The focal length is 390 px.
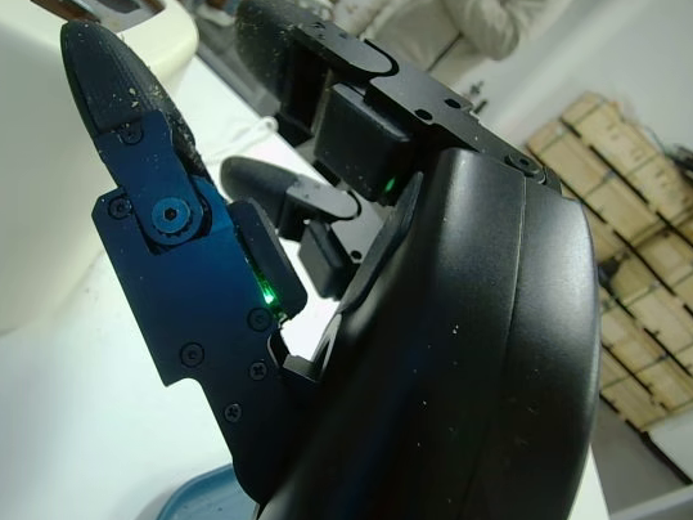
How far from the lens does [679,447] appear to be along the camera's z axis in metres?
2.674

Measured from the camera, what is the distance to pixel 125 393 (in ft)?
0.708

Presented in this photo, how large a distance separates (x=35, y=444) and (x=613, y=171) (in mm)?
2899

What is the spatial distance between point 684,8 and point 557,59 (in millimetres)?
634

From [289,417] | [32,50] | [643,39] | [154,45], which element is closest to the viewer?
[289,417]

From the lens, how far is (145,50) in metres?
0.134

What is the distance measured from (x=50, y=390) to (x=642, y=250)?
2.972 metres

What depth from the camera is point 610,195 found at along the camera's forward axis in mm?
2434

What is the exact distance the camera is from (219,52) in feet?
6.872

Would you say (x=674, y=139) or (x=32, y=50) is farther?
(x=674, y=139)

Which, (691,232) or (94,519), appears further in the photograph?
(691,232)

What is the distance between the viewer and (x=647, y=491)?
227.8cm

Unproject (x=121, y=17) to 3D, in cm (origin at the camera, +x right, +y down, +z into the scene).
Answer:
(-8.8, -9.4, 14.0)

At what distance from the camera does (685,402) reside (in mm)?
2560

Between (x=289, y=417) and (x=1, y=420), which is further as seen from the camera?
(x=1, y=420)

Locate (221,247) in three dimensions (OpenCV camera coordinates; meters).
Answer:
(-0.022, -0.002, 0.068)

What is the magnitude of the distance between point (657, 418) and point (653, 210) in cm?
138.3

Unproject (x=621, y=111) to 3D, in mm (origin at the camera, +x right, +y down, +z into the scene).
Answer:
(1612, -873, 2307)

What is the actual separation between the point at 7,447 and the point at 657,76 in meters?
2.995

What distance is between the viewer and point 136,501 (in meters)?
0.190

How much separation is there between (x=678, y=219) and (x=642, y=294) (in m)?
0.488

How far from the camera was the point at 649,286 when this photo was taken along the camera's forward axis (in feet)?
8.084

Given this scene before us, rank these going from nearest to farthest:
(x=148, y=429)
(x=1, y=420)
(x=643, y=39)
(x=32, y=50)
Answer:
(x=32, y=50) < (x=1, y=420) < (x=148, y=429) < (x=643, y=39)
